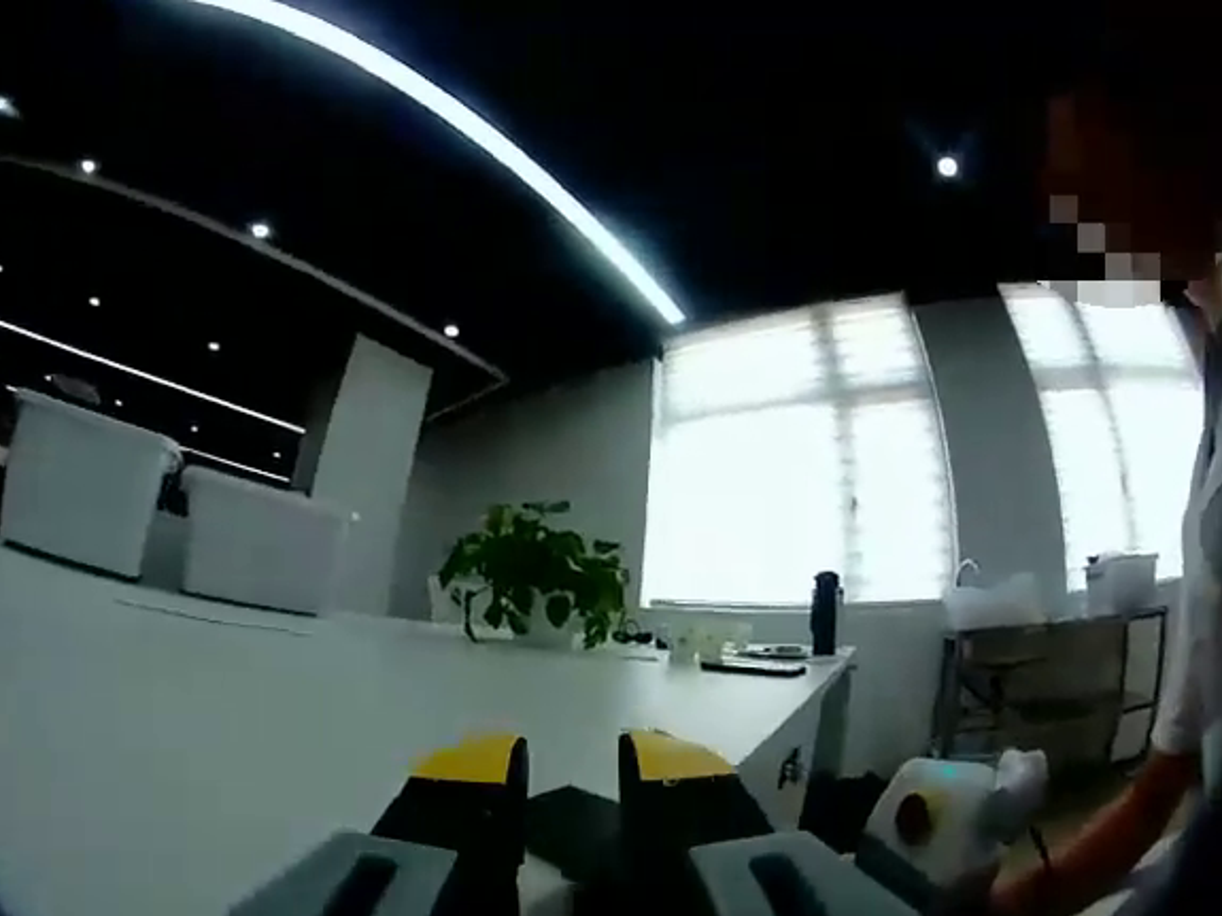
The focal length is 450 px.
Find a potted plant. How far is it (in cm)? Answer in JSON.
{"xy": [530, 579], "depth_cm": 93.7}
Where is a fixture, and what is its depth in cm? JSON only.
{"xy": [572, 825], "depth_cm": 13.2}
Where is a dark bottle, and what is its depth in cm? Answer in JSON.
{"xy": [823, 615], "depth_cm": 101.4}
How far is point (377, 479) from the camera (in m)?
3.02
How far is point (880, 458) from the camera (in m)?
1.91
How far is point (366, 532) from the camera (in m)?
2.94
